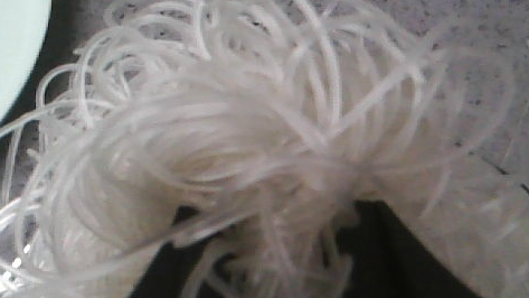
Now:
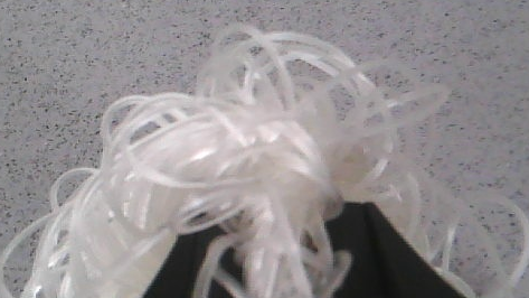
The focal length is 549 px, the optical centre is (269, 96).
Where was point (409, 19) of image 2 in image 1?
out of view
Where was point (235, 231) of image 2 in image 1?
moved
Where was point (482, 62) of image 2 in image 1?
out of view
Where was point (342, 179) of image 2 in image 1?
moved
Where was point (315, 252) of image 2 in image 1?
moved
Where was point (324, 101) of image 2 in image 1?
moved
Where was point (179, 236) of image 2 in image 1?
on the gripper
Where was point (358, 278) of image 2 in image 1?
on the gripper
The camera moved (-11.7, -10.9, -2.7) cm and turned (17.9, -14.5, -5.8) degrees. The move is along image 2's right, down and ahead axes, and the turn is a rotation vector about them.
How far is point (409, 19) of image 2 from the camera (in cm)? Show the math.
Same point in image 1: out of view, so can't triangulate
Estimated depth ≈ 42.3 cm
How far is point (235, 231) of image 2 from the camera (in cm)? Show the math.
Same point in image 1: it moved, so can't triangulate
Estimated depth ≈ 10.6 cm
